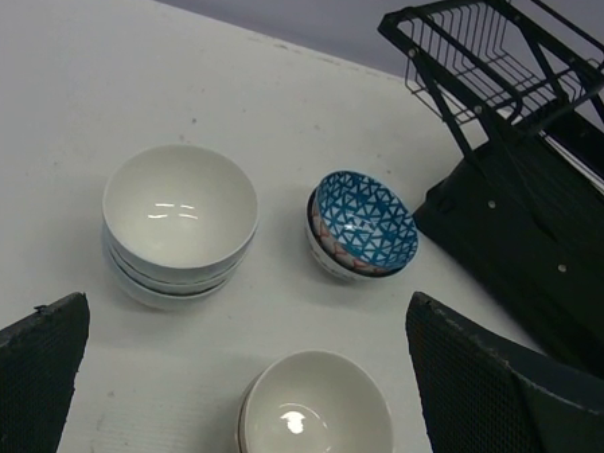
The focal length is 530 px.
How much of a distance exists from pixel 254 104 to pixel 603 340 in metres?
0.47

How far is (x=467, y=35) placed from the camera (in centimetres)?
78.6

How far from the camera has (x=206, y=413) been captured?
424mm

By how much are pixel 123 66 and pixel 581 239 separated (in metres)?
0.62

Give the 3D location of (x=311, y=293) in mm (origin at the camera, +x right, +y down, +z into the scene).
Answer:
(9, 68, 532)

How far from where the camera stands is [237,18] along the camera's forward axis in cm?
74.1

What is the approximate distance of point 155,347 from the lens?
0.44 meters

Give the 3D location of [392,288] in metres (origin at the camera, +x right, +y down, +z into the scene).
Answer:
(0.098, 0.068, 0.578)

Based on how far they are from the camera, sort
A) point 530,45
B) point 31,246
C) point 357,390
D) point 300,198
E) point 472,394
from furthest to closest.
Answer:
point 530,45 > point 300,198 > point 31,246 > point 357,390 > point 472,394

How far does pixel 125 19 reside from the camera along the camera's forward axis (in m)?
0.65

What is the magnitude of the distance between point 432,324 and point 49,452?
95 mm

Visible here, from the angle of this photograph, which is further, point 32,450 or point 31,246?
point 31,246

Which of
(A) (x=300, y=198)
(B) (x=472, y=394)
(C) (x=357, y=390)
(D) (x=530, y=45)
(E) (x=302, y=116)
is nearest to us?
(B) (x=472, y=394)

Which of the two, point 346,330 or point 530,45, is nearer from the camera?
point 346,330

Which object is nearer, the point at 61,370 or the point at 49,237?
the point at 61,370

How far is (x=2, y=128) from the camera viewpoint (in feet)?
1.63

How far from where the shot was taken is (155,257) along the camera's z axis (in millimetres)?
403

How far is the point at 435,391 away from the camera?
124mm

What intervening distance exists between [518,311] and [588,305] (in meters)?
0.07

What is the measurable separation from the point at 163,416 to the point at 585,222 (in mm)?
620

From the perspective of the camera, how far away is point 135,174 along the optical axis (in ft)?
1.33

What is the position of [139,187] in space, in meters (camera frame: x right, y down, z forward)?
(-0.129, -0.031, 0.408)

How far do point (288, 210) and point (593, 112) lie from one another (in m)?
0.47
